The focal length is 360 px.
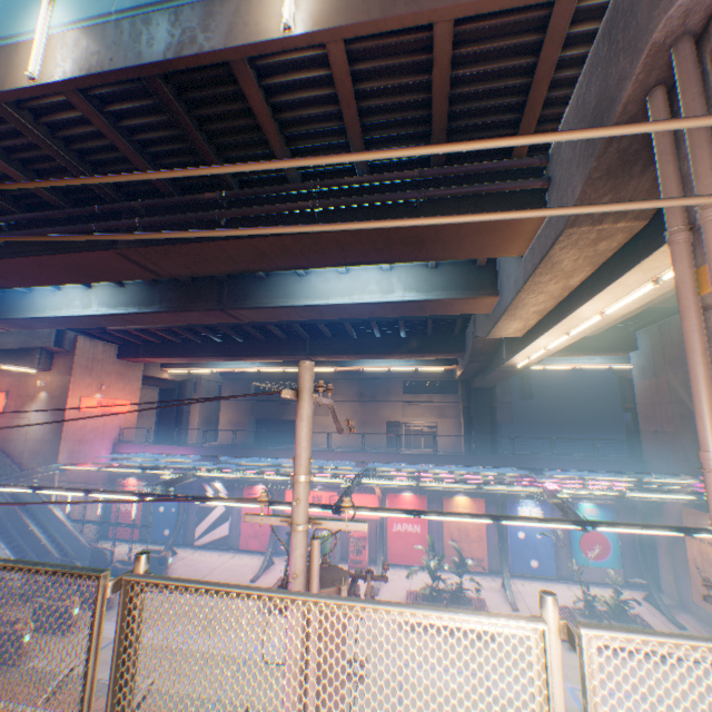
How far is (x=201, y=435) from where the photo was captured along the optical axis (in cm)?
5044

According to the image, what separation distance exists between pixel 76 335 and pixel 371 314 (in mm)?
23404

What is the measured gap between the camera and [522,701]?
12.0 m

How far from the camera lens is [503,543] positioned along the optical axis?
2088cm

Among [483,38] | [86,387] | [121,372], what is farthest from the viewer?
[121,372]

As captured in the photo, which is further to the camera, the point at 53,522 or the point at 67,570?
the point at 53,522

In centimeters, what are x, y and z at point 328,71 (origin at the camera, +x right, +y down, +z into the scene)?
(-51, -528, 662)

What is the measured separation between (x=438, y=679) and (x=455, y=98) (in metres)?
18.0

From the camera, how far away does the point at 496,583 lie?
68.5ft

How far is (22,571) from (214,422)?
55.2m

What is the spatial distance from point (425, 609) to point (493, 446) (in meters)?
33.2

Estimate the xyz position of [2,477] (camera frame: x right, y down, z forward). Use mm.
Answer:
(-14371, 4956, 14484)

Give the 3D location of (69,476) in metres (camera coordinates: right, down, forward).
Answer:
(-20.09, 8.47, 24.97)

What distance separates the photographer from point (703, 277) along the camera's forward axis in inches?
167

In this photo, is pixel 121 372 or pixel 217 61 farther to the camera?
pixel 121 372

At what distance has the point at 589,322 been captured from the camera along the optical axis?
10.8m

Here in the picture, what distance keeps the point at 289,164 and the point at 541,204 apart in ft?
26.6

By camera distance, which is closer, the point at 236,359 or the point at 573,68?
the point at 573,68

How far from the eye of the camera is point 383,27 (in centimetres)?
561

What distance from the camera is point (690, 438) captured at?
58.3 ft

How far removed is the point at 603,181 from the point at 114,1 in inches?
374

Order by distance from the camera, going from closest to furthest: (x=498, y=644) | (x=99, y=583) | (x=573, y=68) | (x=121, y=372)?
1. (x=99, y=583)
2. (x=573, y=68)
3. (x=498, y=644)
4. (x=121, y=372)

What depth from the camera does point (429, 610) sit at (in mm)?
1812
